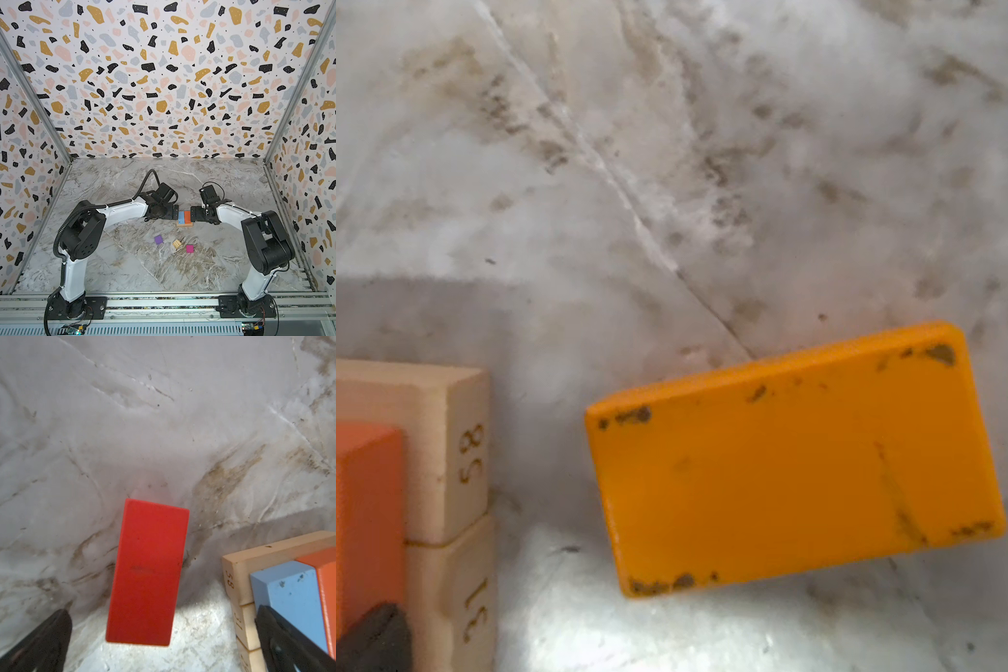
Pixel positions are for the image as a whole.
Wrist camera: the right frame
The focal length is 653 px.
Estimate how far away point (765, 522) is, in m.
0.097
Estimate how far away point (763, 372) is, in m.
0.096
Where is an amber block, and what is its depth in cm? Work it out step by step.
Pixel: (796, 460)
Opposite edges: (603, 507), (984, 425)
Size in the image = sqrt((984 - 603)^2 + (507 - 425)^2) = 390 px
True size ≈ 5.7 cm
Distance from the camera = focal length * true size / size in the image = 653 * 5.7 / 390 = 9.5 cm
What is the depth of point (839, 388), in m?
0.094
